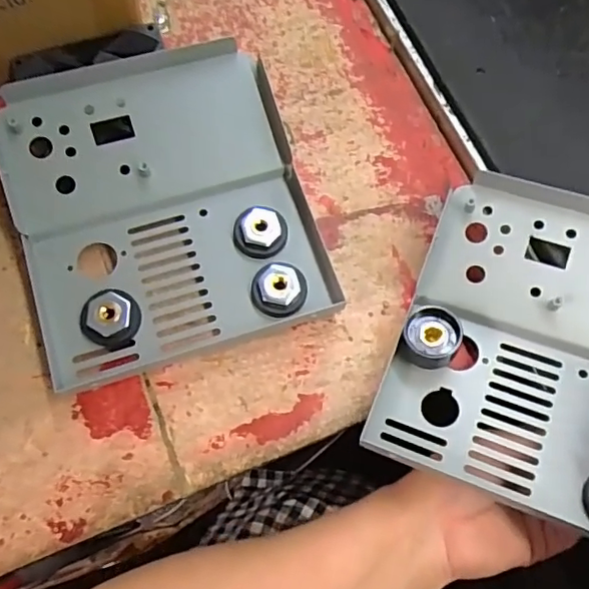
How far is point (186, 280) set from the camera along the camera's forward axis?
0.326 metres

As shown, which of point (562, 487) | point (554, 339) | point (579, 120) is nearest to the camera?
point (562, 487)

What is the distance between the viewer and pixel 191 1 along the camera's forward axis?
1.338ft

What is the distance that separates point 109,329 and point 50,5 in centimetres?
19.3

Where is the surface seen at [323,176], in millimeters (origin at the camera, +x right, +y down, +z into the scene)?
(18, -74, 360)

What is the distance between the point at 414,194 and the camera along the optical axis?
1.184 feet

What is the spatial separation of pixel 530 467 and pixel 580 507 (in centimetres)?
2.8

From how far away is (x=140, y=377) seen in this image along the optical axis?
0.308 metres

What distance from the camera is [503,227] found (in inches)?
13.01

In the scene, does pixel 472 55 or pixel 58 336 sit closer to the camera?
pixel 58 336

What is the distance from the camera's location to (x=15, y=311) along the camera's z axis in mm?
311

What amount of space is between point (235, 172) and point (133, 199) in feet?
0.198

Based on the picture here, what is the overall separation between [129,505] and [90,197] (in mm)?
167

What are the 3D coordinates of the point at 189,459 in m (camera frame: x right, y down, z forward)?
(-0.055, 0.086, 0.297)

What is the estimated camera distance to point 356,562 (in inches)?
11.14

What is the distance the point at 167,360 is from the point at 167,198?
9.2 cm

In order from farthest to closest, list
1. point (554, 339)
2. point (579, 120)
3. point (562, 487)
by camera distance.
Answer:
1. point (579, 120)
2. point (554, 339)
3. point (562, 487)

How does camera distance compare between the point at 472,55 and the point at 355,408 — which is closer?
the point at 355,408

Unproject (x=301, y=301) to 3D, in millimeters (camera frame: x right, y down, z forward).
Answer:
(4, 4, 313)

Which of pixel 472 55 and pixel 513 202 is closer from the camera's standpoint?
pixel 513 202

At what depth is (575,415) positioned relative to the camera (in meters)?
0.294

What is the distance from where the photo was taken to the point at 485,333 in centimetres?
31.9

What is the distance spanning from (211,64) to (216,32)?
7.6 cm
